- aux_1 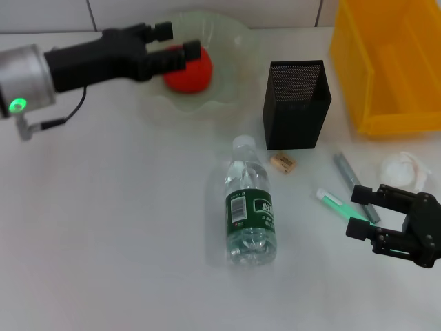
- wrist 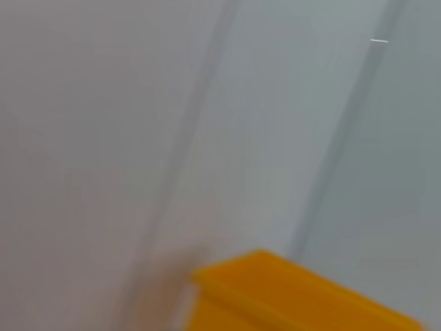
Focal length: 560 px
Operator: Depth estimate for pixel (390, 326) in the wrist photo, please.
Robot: 53.3 centimetres
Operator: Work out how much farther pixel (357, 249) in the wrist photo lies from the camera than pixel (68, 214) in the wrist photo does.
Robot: 43.0 centimetres
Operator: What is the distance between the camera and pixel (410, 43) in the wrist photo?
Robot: 78.1 centimetres
